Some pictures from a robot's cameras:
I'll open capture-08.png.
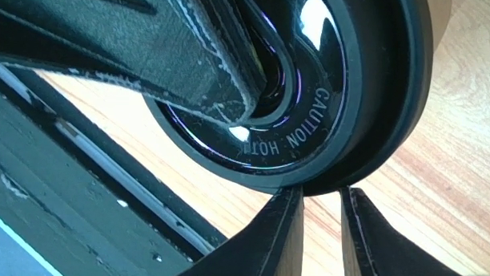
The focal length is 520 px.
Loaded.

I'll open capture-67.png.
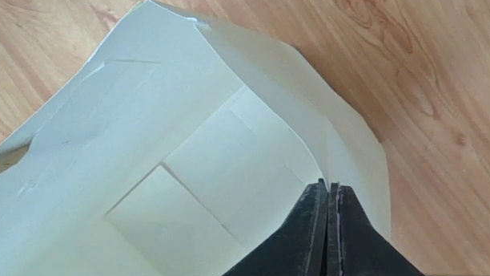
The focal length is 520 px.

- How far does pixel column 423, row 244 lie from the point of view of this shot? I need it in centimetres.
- 40.9 cm.
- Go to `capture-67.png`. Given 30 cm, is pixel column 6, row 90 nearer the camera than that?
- No.
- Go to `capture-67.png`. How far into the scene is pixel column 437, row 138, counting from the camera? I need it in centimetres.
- 39.4 cm.
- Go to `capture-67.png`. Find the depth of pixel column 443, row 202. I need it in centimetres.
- 40.1 cm.
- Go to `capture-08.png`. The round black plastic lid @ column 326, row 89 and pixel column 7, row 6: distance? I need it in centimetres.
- 7.0 cm.
